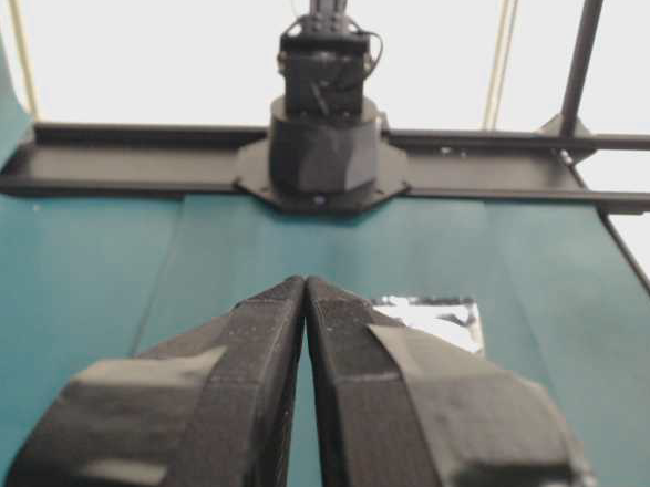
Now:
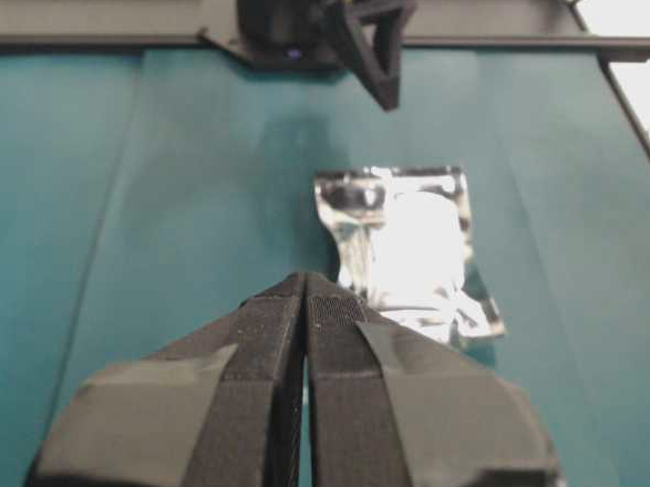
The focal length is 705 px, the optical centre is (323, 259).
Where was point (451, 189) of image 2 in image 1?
[464, 318]
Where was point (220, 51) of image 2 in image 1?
[253, 197]
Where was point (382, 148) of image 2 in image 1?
[399, 282]
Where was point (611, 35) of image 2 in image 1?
[608, 191]
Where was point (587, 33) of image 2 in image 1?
[586, 189]
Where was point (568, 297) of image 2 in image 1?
[578, 416]
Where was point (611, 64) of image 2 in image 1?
[610, 215]
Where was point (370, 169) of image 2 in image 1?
[389, 298]
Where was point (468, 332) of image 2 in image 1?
hidden
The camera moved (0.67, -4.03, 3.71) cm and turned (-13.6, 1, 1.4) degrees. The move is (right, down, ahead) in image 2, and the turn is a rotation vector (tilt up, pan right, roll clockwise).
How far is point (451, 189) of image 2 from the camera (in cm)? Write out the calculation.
Same point in image 1: (464, 318)
Lens distortion: small
Corrected for the turn = (464, 318) rotated by (13.6, -1, -1.4) degrees = (452, 146)
Disparity in y = 146 - 189 = -43 px
Pixels from centre = 146 - 259 = -113 px
Depth = (focal length × move down - pixels from centre × move ahead) / disparity = (705 × (-4.03) - (-113) × 3.71) / (-43) = (-2841.15 - (-419.23)) / (-43) = -2421.92 / (-43) = 56.3 cm
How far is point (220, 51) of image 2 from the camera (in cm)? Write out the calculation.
Same point in image 1: (253, 197)
Lens distortion: small
Corrected for the turn = (253, 197) rotated by (13.6, -1, -1.4) degrees = (233, 23)
Disparity in y = 23 - 51 = -28 px
Pixels from centre = 23 - 259 = -236 px
Depth = (focal length × move down - pixels from centre × move ahead) / disparity = (705 × (-4.03) - (-236) × 3.71) / (-28) = (-2841.15 - (-875.56)) / (-28) = -1965.59 / (-28) = 70.2 cm
